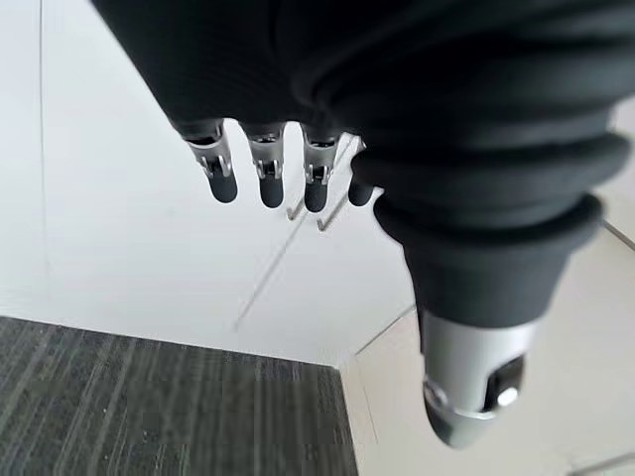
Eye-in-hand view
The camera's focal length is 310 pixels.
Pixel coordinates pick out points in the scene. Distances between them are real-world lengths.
measured distance the spot at pixel (148,208) to the spot at pixel (615,222)	69.9cm
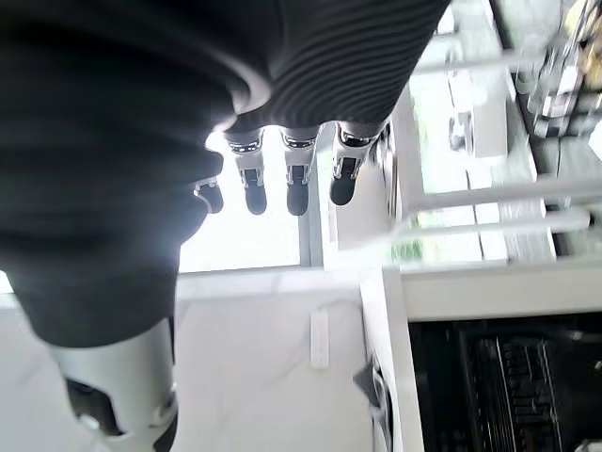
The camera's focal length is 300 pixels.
measured distance the spot at pixel (292,49) to the spot at pixel (95,368)	7.7cm
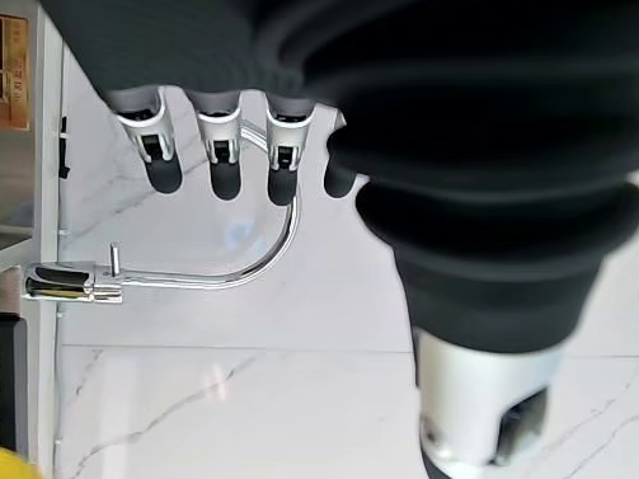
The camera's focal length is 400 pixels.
measured distance the spot at pixel (320,342) to the spot at pixel (107,327)	34.9cm
